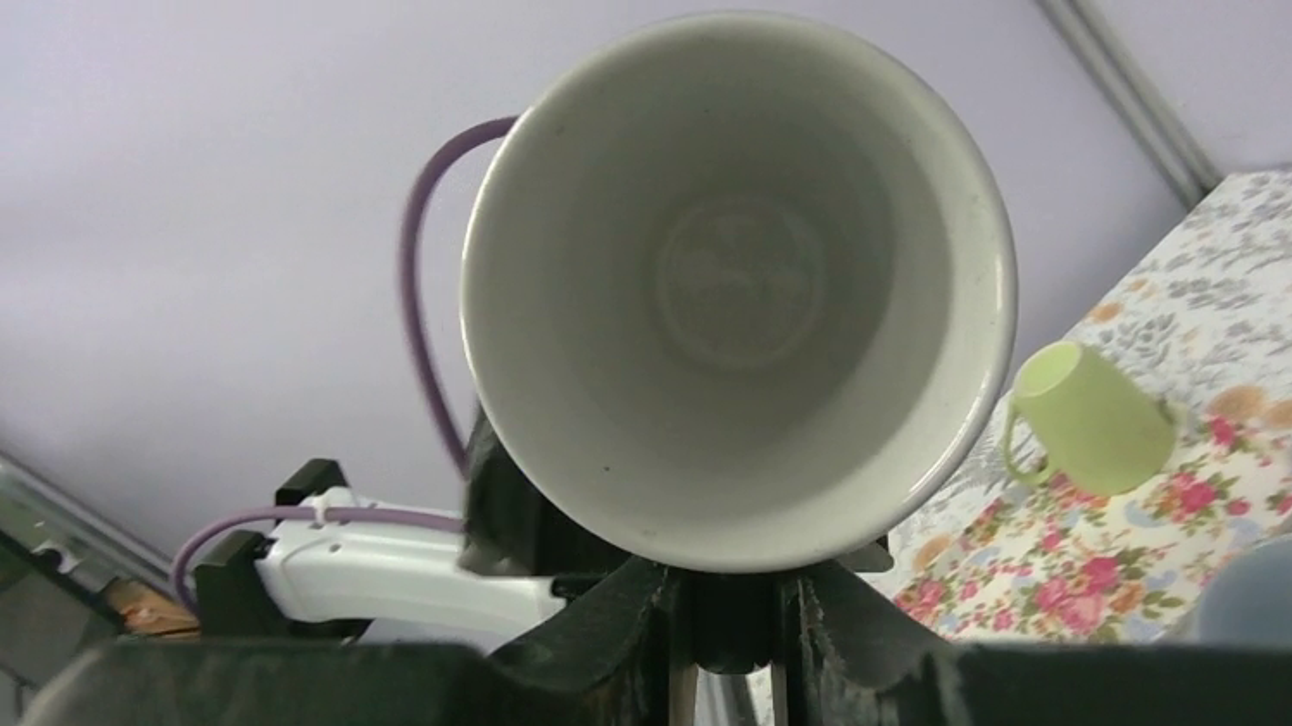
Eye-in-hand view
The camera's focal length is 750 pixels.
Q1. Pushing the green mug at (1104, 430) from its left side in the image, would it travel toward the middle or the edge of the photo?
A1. the edge

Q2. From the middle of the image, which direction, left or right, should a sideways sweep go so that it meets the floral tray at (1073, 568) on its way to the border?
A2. right

